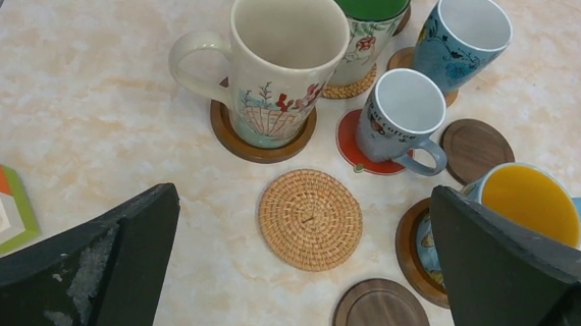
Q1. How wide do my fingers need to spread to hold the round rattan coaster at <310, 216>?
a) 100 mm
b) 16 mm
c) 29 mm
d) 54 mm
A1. a) 100 mm

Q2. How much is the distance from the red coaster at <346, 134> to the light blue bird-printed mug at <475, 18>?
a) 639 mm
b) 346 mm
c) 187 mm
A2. c) 187 mm

